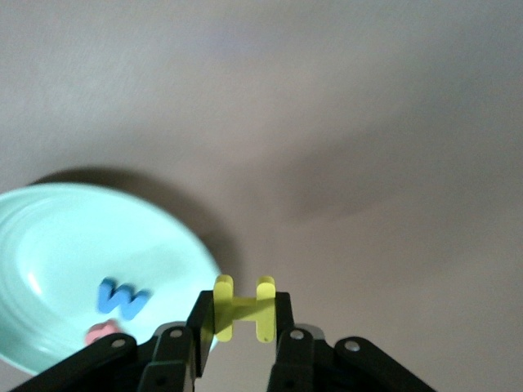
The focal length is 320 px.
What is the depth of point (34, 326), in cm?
26.7
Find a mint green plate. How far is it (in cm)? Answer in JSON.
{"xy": [65, 236], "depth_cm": 23.5}
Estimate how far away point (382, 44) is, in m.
0.195
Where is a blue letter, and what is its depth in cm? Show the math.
Position in the image: (123, 300)
Endpoints: (97, 293), (143, 307)
Size in the image = √((143 − 97)² + (307 − 293)²) = 48 px
True size ≈ 3.8 cm
Depth = focal length × true size ÷ size in the image = 320 × 3.8 ÷ 48 = 25.3 cm
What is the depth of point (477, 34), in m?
0.196
